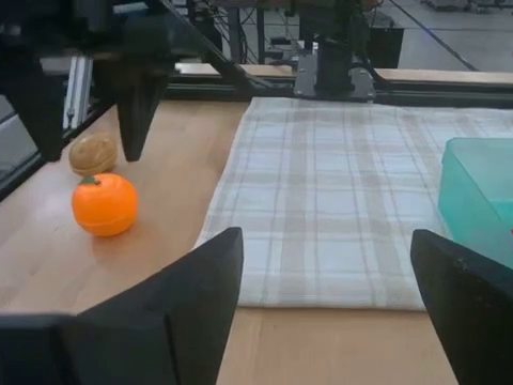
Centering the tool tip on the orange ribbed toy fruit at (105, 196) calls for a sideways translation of seventeen centimetres left.
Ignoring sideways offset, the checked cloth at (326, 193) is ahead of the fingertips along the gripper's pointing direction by twenty-four centimetres.
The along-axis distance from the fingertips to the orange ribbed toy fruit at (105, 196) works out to eighteen centimetres.
